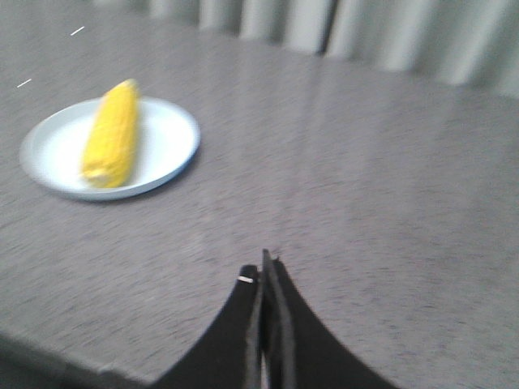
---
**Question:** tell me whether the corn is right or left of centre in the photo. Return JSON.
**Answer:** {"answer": "left"}

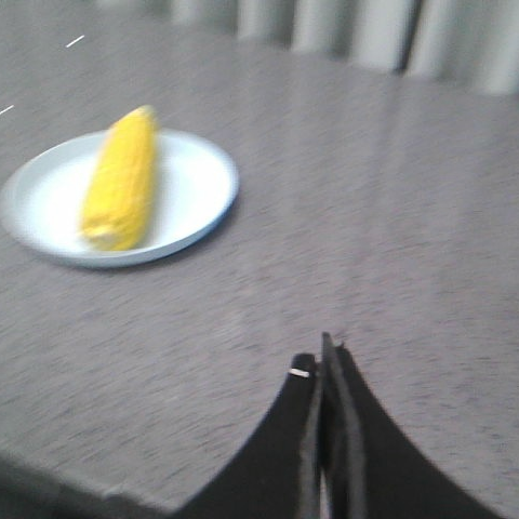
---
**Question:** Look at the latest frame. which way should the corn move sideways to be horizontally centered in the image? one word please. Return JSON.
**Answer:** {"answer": "right"}

